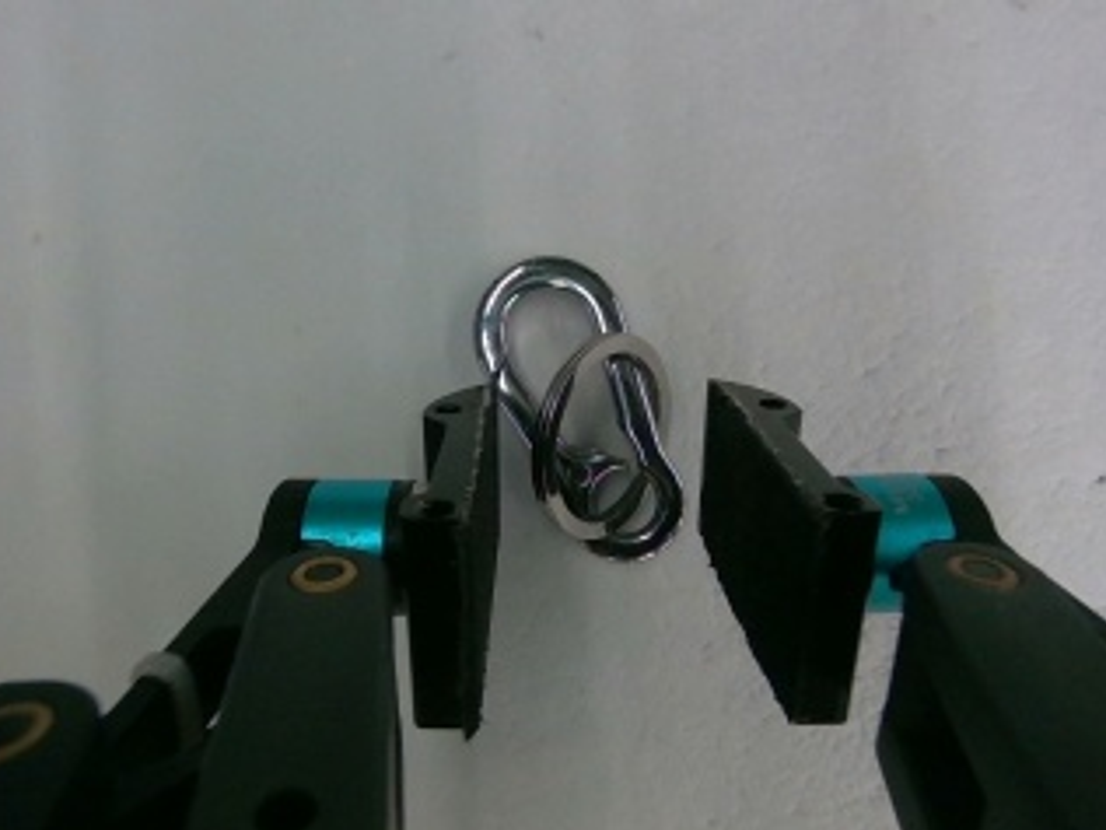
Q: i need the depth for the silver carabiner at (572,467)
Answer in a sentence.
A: The silver carabiner at (572,467) sits 12.2 cm from the camera.
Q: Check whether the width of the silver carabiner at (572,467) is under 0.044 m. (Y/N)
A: Y.
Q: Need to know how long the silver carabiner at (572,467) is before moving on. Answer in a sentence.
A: End to end, the silver carabiner at (572,467) spans about 5.1 cm.
